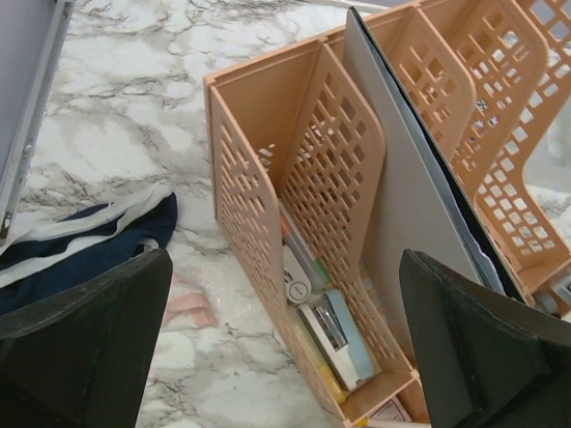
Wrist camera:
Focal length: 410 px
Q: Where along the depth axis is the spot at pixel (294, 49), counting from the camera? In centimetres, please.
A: 26 cm
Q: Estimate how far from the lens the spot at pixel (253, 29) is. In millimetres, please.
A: 589 mm
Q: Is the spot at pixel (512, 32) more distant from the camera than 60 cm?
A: no
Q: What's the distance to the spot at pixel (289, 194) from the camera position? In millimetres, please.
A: 449 mm
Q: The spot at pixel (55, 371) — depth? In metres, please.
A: 0.08 m
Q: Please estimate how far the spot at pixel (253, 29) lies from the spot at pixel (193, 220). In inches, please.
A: 12 in
